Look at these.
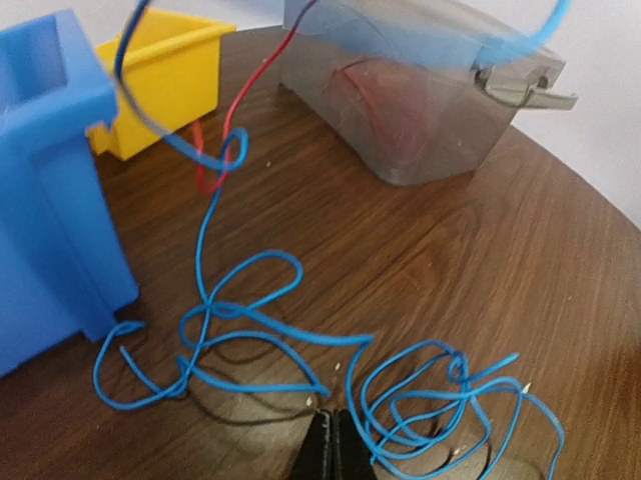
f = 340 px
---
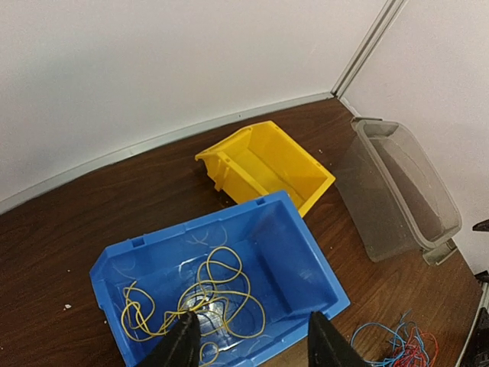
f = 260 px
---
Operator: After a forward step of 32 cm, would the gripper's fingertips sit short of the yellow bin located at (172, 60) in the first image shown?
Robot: Nope
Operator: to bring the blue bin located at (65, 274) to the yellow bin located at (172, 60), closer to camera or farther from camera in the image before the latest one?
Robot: farther
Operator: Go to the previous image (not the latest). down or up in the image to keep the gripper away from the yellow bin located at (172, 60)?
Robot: down
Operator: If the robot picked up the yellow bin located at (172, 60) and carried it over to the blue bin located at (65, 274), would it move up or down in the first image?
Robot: down
